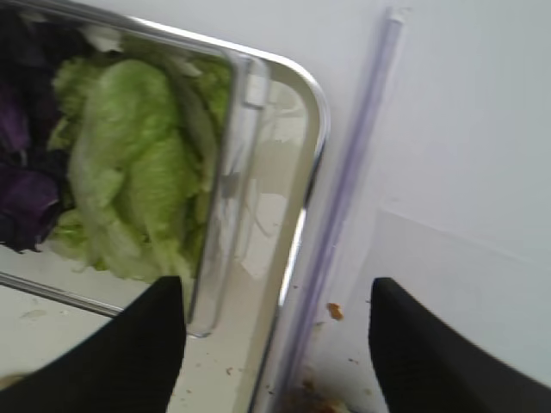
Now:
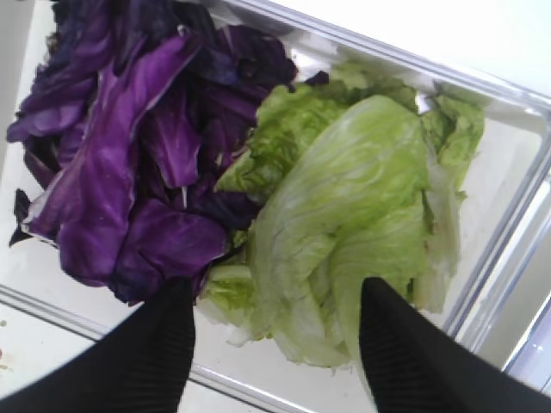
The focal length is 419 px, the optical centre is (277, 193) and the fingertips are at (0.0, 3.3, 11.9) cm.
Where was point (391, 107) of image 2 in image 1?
[138, 66]
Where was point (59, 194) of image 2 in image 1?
out of view
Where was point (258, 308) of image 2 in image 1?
[88, 239]
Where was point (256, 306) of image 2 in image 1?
[87, 239]
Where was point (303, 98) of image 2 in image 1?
[83, 68]
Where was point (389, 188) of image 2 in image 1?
[146, 127]
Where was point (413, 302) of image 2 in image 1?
[195, 217]
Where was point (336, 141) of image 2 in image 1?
[100, 95]
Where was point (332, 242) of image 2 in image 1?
[120, 174]
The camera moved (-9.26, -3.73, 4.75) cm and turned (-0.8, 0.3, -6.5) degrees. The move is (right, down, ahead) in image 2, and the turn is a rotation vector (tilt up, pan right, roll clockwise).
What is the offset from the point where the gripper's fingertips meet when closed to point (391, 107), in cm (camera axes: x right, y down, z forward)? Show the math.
Same point in image 1: (138, 66)
Lens distortion: small
With the camera's turn undone = (138, 66) rotated by (0.8, -0.3, 6.5) degrees = (151, 44)
Shift in x = 151 - 391 = -240 px
Pixels from centre = 151 - 277 = -126 px
Depth = (focal length * move right - pixels from centre * move ahead) / shift = (419 * (-9.26) - (-126) * 4.75) / (-240) = (-3879.94 - (-598.5)) / (-240) = -3281.44 / (-240) = 13.7 cm
Right of the camera = (x - centre x) * depth / focal length = (391 - 277) * 13.7 / 419 = 3.7 cm
Down from the camera = (y - centre y) * depth / focal length = (107 - 193) * 13.7 / 419 = -2.8 cm
From the fingertips = (right, down, depth) - fingertips = (3.7, -2.8, 13.7) - (0.0, 3.3, 11.9) = (3.7, -6.1, 1.8) cm
Between the fingers? no
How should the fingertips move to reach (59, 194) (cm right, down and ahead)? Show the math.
Same point in image 1: out of view, so can't triangulate
Depth ≈ 16.8 cm
Right of the camera = (x - centre x) * depth / focal length = (59 - 277) * 16.8 / 419 = -8.7 cm
Down from the camera = (y - centre y) * depth / focal length = (194 - 193) * 16.8 / 419 = 0.0 cm
From the fingertips = (right, down, depth) - fingertips = (-8.7, 0.0, 16.8) - (0.0, 3.3, 11.9) = (-8.7, -3.3, 4.9) cm
Between the fingers? no
